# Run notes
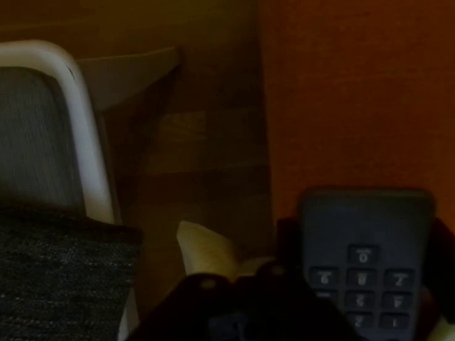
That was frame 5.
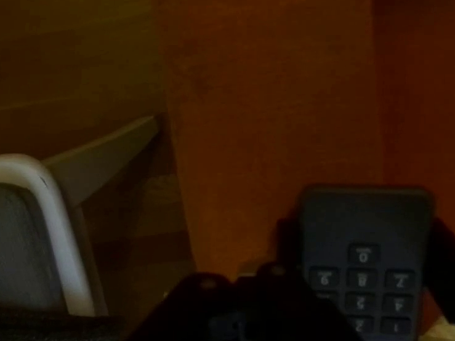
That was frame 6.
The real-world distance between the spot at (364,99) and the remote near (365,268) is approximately six centimetres.
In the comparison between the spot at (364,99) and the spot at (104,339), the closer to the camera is the spot at (364,99).
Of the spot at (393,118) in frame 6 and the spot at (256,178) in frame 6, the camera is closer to the spot at (256,178) in frame 6.
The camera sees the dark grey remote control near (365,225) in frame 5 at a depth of fifteen centimetres.
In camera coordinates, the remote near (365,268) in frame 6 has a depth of fifteen centimetres.
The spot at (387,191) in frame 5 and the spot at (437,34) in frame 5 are six centimetres apart.
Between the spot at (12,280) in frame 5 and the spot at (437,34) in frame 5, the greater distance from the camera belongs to the spot at (12,280) in frame 5.
